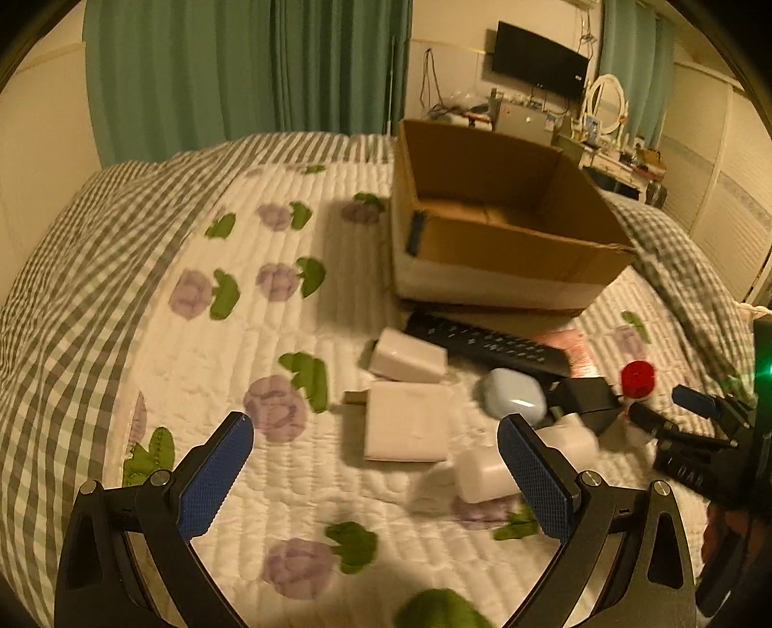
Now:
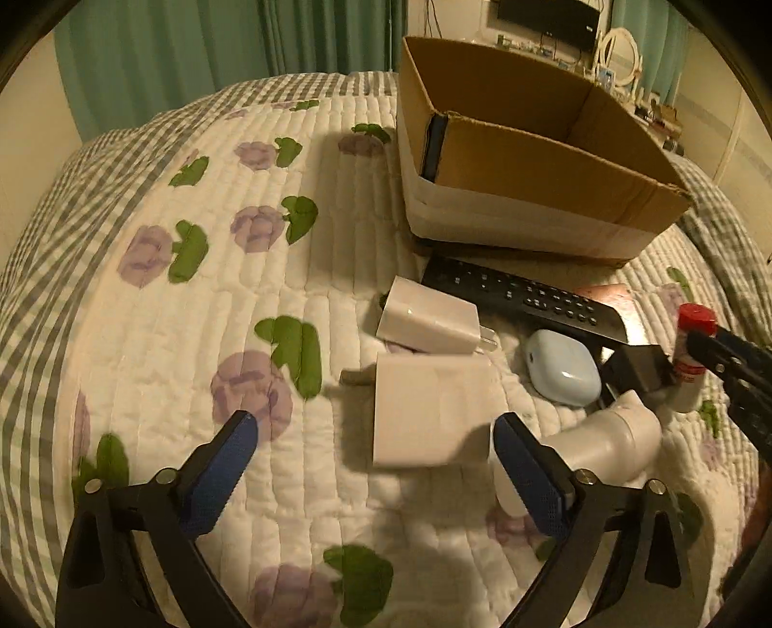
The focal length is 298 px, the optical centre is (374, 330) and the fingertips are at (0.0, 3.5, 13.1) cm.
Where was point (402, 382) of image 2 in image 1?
[387, 401]
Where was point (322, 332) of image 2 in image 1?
[329, 365]
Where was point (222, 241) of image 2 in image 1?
[250, 290]
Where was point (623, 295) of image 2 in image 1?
[575, 339]
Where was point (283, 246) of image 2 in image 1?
[298, 298]
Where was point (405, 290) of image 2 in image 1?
[391, 337]
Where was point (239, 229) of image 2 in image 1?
[263, 282]
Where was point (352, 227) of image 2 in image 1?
[352, 287]
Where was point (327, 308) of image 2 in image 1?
[332, 349]
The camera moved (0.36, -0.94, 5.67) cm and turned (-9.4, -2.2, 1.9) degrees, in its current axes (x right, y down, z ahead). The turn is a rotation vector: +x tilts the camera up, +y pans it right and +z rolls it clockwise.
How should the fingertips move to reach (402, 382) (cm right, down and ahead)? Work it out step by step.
Match in image 1: (387, 401)
Lens distortion: small
Corrected for the turn = (387, 401) rotated by (9.4, 2.2, -1.9) degrees = (400, 350)
Parallax in y = 350 − 382 = -32 px
Pixels from centre = 350 − 330 = 20 px
Depth = (focal length × move down − pixels from centre × move ahead) ÷ parallax = (298 × (-0.94) − 20 × 5.67) ÷ (-32) = (-280.12 − 113.4) ÷ (-32) = -393.52 ÷ (-32) = 12.3 cm
Right of the camera = (x − centre x) × depth ÷ focal length = (402 − 374) × 12.3 ÷ 298 = 1.2 cm
Down from the camera = (y − centre y) × depth ÷ focal length = (382 − 330) × 12.3 ÷ 298 = 2.1 cm
Offset = (right, down, depth) − fingertips = (1.2, 2.1, 12.3) − (0.0, 3.5, 13.1) = (1.2, -1.4, -0.8) cm
Between the fingers? maybe
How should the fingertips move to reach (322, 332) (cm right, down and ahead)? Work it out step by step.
Match in image 1: (329, 365)
Lens distortion: small
Corrected for the turn = (329, 365) rotated by (9.4, 2.2, -1.9) degrees = (341, 317)
Parallax in x = 341 − 322 = 19 px
Pixels from centre = 341 − 374 = -33 px
Depth = (focal length × move right − pixels from centre × move ahead) ÷ parallax = (298 × 0.36 − (-33) × 5.67) ÷ 19 = (107.28 − (-187.11)) ÷ 19 = 294.39 ÷ 19 = 15.5 cm
Right of the camera = (x − centre x) × depth ÷ focal length = (322 − 374) × 15.5 ÷ 298 = -2.7 cm
Down from the camera = (y − centre y) × depth ÷ focal length = (332 − 330) × 15.5 ÷ 298 = 0.1 cm
Offset = (right, down, depth) − fingertips = (-2.7, 0.1, 15.5) − (0.0, 3.5, 13.1) = (-2.7, -3.4, 2.4) cm
Between the fingers? no
